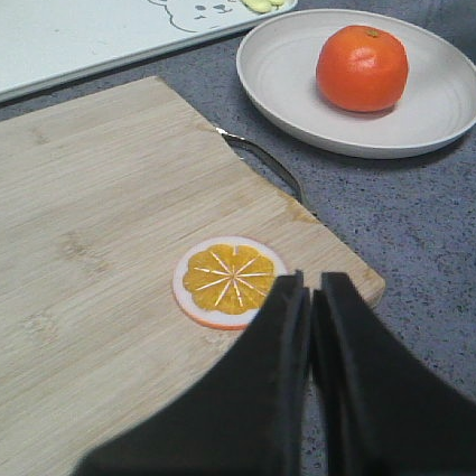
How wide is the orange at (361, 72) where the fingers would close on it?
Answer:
2.7 in
